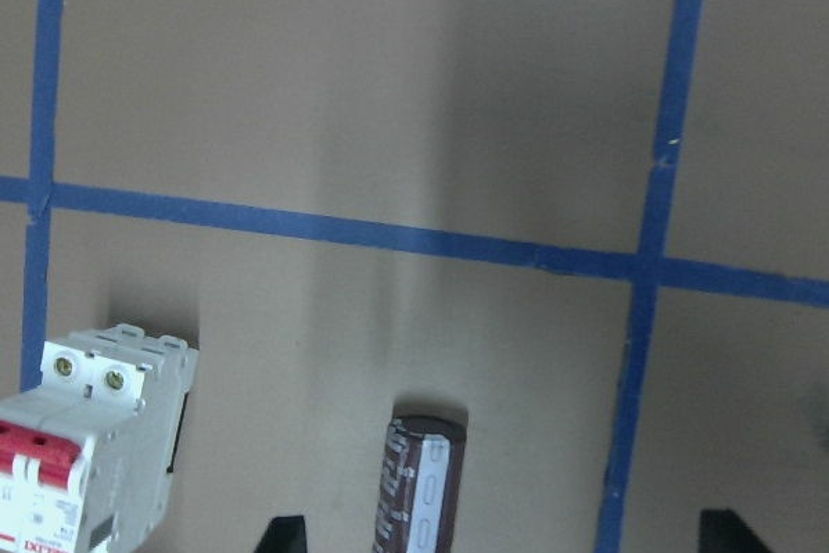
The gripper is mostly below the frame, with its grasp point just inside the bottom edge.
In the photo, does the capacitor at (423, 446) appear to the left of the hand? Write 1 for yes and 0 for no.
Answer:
1
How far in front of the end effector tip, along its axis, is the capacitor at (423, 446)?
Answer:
6.7 cm.
